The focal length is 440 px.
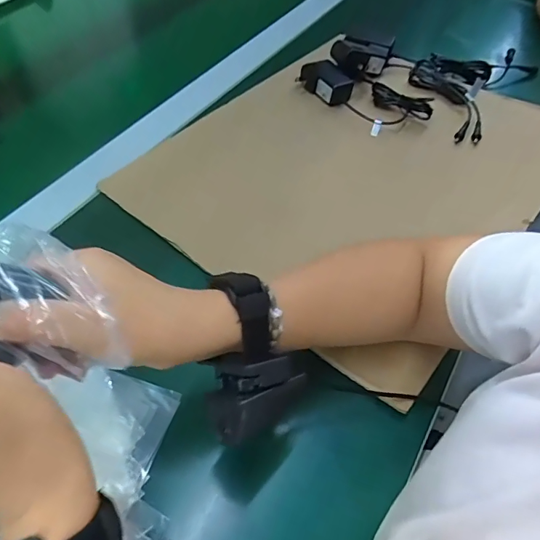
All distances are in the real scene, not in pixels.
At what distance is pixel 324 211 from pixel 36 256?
0.465 meters

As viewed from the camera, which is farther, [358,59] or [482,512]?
[358,59]

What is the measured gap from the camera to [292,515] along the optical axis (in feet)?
1.008

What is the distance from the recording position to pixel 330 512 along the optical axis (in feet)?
1.012

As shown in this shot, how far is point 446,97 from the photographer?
0.606 meters

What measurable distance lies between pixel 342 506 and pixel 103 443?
17.7 cm

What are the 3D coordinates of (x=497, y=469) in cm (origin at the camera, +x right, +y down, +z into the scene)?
(10.8, 9.4, 20.9)

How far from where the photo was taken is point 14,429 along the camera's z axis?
0.612ft

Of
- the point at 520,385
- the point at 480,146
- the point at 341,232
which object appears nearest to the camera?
the point at 520,385

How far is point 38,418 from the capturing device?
19.7 centimetres

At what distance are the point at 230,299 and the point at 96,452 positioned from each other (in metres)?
0.158

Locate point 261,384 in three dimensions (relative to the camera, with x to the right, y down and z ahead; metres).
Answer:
(-0.005, 0.067, 0.254)

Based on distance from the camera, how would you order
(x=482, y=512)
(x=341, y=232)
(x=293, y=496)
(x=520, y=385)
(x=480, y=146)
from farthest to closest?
1. (x=341, y=232)
2. (x=480, y=146)
3. (x=293, y=496)
4. (x=520, y=385)
5. (x=482, y=512)

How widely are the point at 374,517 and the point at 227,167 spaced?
1.545 feet

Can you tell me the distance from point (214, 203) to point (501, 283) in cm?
48.7

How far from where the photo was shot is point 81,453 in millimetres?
207

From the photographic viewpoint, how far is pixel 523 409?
0.711 feet

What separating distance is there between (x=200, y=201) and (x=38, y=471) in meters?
0.535

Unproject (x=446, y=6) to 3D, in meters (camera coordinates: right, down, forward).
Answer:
(0.352, -0.524, 0.899)

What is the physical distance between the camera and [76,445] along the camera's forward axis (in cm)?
20.6

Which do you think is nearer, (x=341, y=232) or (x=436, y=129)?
(x=436, y=129)

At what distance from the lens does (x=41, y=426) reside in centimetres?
19.6
